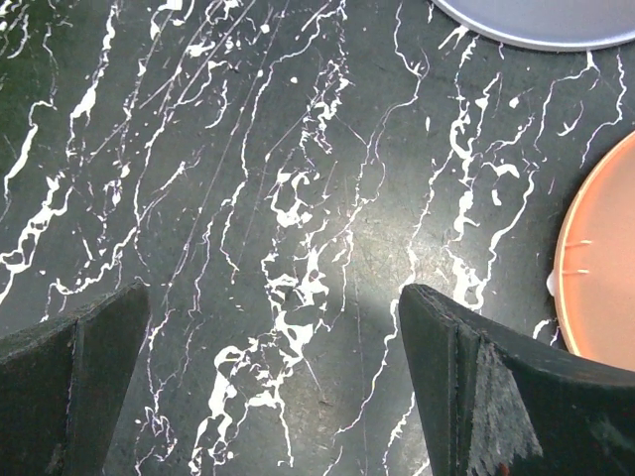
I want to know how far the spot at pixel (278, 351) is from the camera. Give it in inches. 12in
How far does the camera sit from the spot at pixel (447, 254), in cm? 29cm
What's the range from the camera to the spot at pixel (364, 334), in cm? 29cm
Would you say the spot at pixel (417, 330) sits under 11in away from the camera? Yes
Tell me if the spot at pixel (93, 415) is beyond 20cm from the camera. No
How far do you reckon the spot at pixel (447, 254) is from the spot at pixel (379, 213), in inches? 2in
